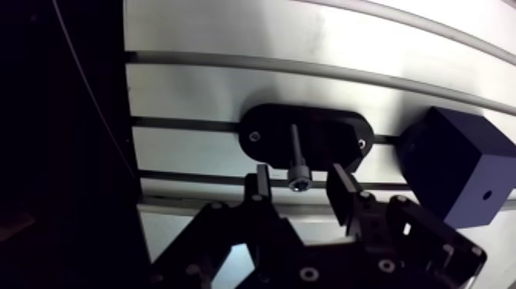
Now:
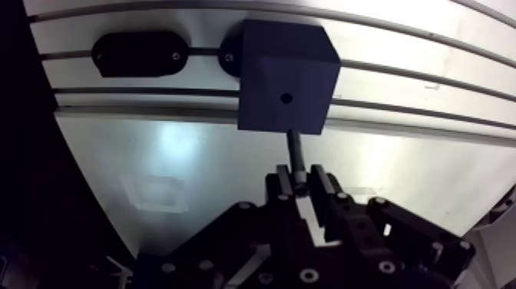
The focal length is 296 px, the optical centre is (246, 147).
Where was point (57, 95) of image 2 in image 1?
[143, 180]
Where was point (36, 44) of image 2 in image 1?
[128, 99]
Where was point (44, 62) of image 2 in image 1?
[135, 130]
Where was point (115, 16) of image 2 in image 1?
[286, 79]
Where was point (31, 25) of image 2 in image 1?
[127, 67]
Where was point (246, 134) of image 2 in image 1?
hidden
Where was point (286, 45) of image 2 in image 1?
[490, 141]
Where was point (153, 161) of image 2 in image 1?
hidden
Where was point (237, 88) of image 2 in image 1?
[397, 180]
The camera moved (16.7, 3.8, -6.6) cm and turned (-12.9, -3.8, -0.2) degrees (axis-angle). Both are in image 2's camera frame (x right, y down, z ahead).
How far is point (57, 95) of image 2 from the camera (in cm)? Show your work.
In image 1: (143, 180)
Lens distortion: too large to triangulate
Depth by eye ≈ 31.3 cm
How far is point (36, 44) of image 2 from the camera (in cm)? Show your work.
In image 1: (128, 99)
Lens distortion: too large to triangulate
Depth by eye ≈ 25.8 cm
